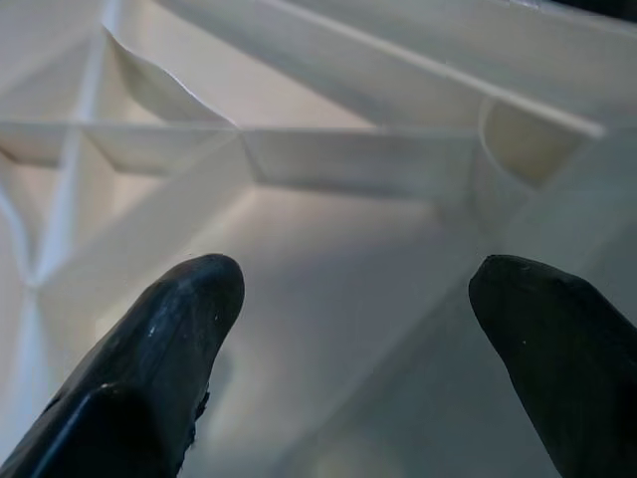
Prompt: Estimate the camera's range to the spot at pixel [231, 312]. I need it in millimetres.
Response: 97 millimetres.

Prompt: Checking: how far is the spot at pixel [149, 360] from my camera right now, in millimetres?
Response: 60 millimetres.

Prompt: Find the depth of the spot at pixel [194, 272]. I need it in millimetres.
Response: 81 millimetres.

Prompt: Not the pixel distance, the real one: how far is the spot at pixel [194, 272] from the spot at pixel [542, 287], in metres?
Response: 0.067 metres.

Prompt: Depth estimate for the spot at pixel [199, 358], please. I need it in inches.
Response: 3.0 inches.

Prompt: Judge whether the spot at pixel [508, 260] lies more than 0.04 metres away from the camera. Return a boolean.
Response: True

